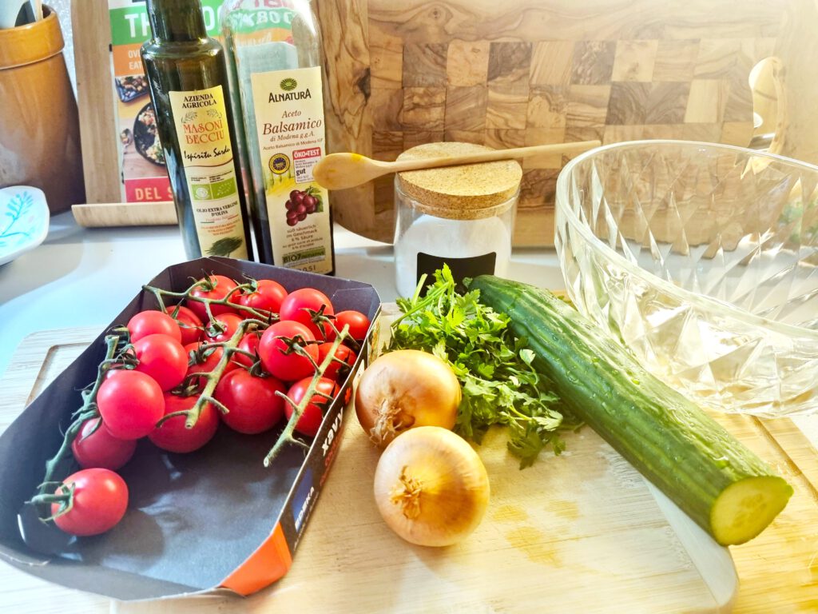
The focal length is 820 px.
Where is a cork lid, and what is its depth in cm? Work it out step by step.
Position in the image: (460, 183)
Edge pixels: (398, 177), (518, 189)
Size in the image = sqrt((518 - 398)^2 + (189 - 177)^2) = 121 px
Actual size ≈ 9.7 cm
Depth = focal length * actual size / size in the image = 820 * 9.7 / 121 = 65.7 cm
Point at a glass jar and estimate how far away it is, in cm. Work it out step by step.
Position in the image: (453, 216)
Edge pixels: (401, 295), (487, 147)
Size in the image = sqrt((487 - 401)^2 + (295 - 147)^2) = 171 px
Actual size ≈ 14.1 cm
Depth = focal length * actual size / size in the image = 820 * 14.1 / 171 = 67.6 cm
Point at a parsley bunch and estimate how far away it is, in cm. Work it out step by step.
Position in the image: (484, 367)
Edge pixels: (415, 290), (557, 453)
Size in the image = sqrt((557 - 415)^2 + (453 - 290)^2) = 216 px
Actual size ≈ 15.7 cm
Depth = focal length * actual size / size in the image = 820 * 15.7 / 216 = 59.6 cm
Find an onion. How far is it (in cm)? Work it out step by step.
Position in the image: (431, 487)
Edge pixels: (407, 432), (454, 542)
Size in the image = sqrt((454 - 407)^2 + (542 - 432)^2) = 120 px
Actual size ≈ 7.1 cm
Depth = focal length * actual size / size in the image = 820 * 7.1 / 120 = 48.5 cm
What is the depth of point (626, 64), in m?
0.696
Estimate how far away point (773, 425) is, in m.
0.583
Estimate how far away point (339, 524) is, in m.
0.516
